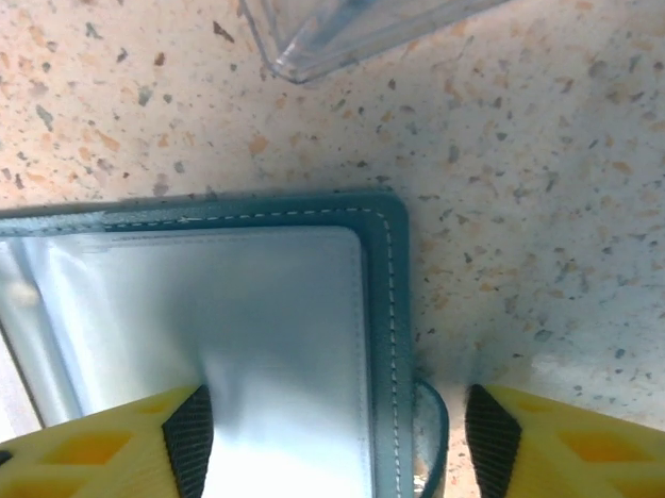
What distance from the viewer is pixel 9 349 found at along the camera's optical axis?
0.311 ft

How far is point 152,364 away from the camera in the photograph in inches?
3.73

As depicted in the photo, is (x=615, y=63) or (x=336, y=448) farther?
(x=336, y=448)

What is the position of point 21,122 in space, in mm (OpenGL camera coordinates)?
(-58, 23, -77)

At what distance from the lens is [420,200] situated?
0.260 ft

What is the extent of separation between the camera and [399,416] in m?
0.095

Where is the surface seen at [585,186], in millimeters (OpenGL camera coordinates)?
(47, 12, -77)

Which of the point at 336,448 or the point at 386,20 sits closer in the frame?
the point at 386,20

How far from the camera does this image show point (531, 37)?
0.069 metres

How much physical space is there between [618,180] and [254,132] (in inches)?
2.67

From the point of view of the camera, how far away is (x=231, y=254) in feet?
0.278

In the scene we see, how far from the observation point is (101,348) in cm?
9.4

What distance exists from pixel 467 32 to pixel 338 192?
0.035 m

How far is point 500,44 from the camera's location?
0.069 metres

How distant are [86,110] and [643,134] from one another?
10.0cm

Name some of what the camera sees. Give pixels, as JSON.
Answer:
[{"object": "clear tray", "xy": [354, 36]}]

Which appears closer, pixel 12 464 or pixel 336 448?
pixel 12 464

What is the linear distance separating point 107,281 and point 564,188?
0.093 metres
